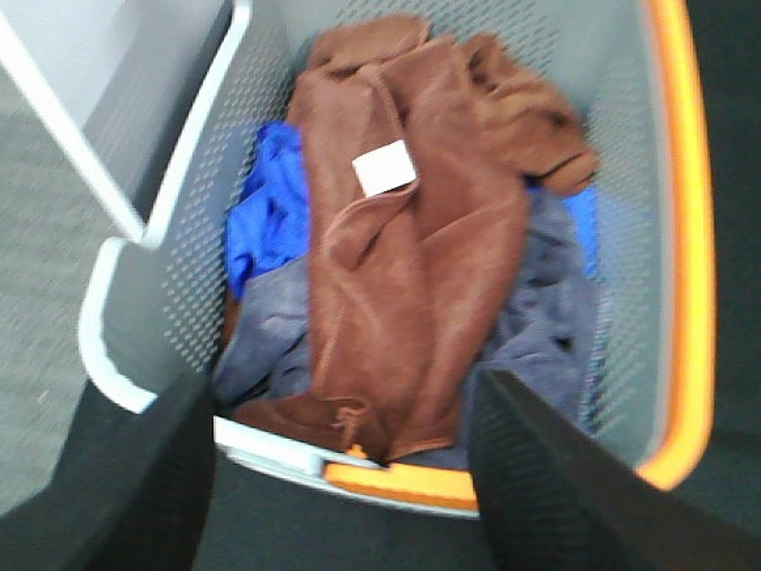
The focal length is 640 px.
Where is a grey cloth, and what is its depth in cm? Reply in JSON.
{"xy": [541, 339], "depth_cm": 37.5}
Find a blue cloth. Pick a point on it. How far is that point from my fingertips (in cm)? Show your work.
Where the fingertips would meet: pixel (338, 418), depth ≈ 12.1 cm
Blue cloth: pixel (267, 225), depth ≈ 44.5 cm
Ahead = object depth - fingertip depth = 44.5 - 12.1 = 32.4 cm
Right of the fingertips ≈ -4.9 cm
Down from the fingertips ≈ -4.8 cm
Distance = sqrt(ahead^2 + right^2 + down^2) = sqrt(32.4^2 + (-4.9)^2 + (-4.8)^2) = 33.1 cm
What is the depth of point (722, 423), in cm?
42.8
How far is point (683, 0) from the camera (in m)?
0.617
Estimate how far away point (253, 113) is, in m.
0.469
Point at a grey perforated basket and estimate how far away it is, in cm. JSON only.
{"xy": [573, 21], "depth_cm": 47.4}
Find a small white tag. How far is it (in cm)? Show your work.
Position in the image: (384, 169)
Opposite edges: (359, 179), (410, 158)
Size in the image = sqrt((410 - 359)^2 + (179 - 158)^2) = 55 px
Real size ≈ 3.5 cm
Depth = focal length * real size / size in the image = 640 * 3.5 / 55 = 40.7 cm
